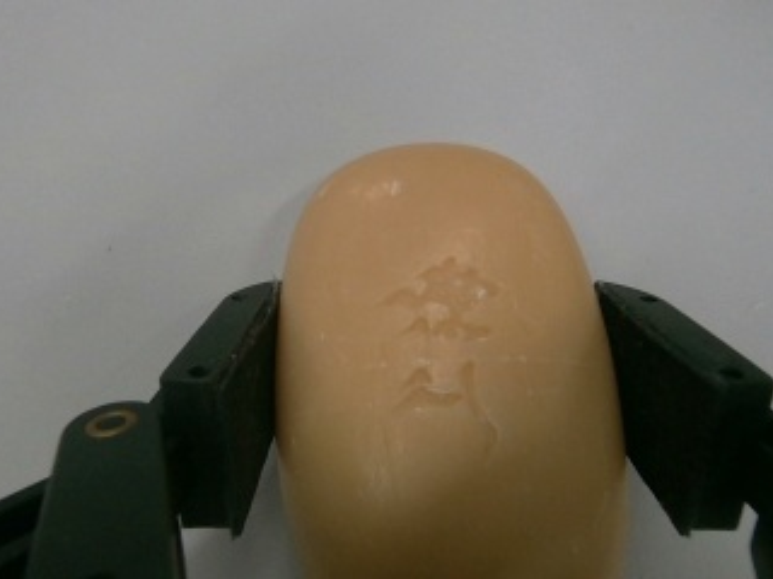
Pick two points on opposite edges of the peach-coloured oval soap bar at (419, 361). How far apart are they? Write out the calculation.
Physical span ≈ 5.1 cm
Edges: (279, 361), (609, 361)
Apparent span = 609 − 279 = 330 px
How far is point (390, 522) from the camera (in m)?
0.066
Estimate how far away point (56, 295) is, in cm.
11.4
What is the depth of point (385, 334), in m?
0.074
